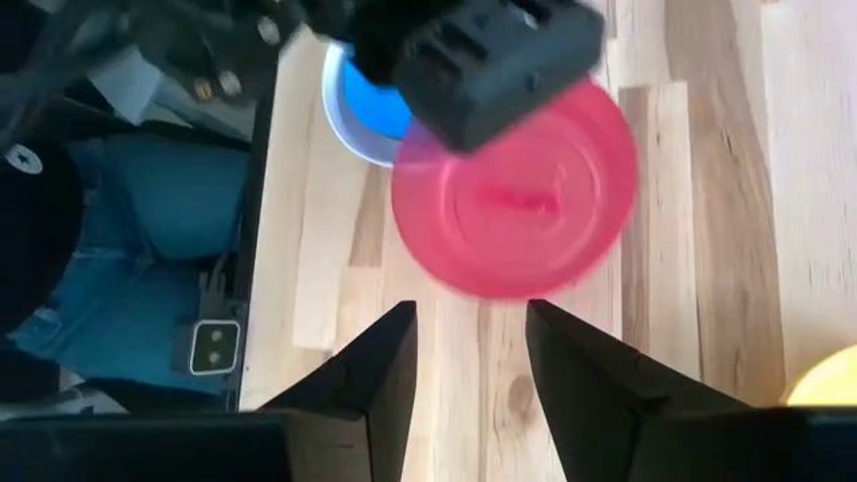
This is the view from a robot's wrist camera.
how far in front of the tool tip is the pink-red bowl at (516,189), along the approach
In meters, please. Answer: 0.142 m
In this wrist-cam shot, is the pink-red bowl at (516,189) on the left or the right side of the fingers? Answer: Right
